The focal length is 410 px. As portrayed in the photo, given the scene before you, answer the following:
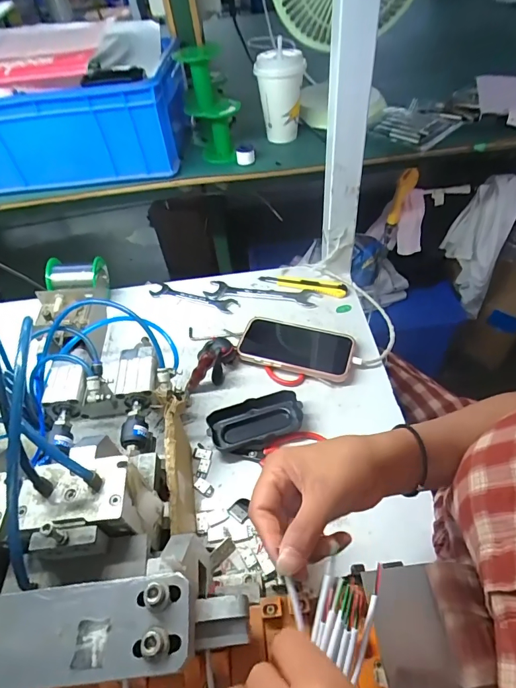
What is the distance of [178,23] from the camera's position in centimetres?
69.0

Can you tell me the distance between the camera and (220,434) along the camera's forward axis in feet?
1.59

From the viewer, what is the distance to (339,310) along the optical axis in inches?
23.56

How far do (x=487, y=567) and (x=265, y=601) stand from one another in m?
0.14

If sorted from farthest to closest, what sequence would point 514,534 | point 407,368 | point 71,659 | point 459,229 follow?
point 459,229
point 407,368
point 514,534
point 71,659

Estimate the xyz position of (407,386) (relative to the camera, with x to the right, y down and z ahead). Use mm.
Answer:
(232, 65, 631)

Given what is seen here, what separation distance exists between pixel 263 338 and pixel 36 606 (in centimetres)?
40.7

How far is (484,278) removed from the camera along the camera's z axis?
0.94 m

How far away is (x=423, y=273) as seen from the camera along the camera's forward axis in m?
1.07

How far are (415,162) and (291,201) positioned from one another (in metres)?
0.32

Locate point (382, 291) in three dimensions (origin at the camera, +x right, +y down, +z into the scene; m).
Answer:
(0.315, -0.133, 1.023)

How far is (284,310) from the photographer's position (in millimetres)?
611

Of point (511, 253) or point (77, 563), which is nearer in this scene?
point (77, 563)

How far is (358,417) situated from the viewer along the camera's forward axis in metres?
0.49

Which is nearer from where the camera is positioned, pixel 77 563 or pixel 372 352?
pixel 77 563

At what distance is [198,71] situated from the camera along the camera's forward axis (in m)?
0.58

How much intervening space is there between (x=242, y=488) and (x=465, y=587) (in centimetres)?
23.3

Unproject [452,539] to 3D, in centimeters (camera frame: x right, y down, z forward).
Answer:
(16.2, 16.2, 33.6)

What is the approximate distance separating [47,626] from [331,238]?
1.753ft

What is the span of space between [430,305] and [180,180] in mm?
739

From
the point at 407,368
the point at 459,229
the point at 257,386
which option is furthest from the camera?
the point at 459,229

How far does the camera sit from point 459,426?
0.34 m

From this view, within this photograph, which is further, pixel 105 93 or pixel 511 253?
pixel 511 253
